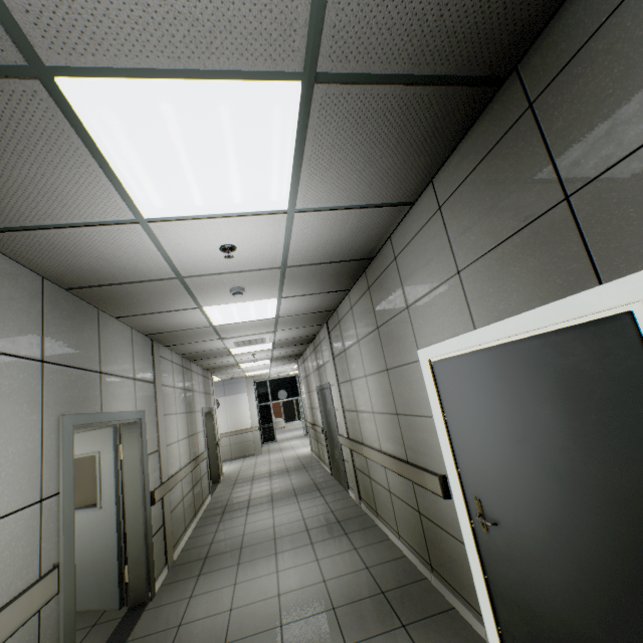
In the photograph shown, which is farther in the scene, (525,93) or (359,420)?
(359,420)

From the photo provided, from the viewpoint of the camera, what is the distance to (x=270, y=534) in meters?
5.03

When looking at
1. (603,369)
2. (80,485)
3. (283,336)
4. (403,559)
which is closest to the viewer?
(603,369)

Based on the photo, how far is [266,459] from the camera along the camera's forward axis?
39.2 feet

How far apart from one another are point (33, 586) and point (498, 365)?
10.5 feet

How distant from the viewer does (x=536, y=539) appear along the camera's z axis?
179cm

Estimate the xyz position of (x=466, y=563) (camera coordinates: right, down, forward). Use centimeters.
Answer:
(115, 191, 254)

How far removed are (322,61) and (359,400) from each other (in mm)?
4212

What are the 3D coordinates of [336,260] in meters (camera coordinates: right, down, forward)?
(0.15, -0.64, 3.37)

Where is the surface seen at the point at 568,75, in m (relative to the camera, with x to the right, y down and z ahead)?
(1.00, -1.00, 1.31)

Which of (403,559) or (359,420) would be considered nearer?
(403,559)

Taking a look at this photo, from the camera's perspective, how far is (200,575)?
4.17 metres

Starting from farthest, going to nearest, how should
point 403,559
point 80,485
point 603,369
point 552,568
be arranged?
point 80,485
point 403,559
point 552,568
point 603,369

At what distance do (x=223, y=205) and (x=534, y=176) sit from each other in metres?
1.77

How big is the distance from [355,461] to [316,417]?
3696mm

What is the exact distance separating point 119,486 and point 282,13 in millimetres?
4851

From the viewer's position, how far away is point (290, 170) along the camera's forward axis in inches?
75.5

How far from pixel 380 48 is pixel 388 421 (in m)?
3.41

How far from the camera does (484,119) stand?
176cm

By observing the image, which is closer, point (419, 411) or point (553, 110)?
point (553, 110)

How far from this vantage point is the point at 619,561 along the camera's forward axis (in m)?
1.35

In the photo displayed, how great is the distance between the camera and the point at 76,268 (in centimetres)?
258

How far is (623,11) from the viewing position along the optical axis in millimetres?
1104
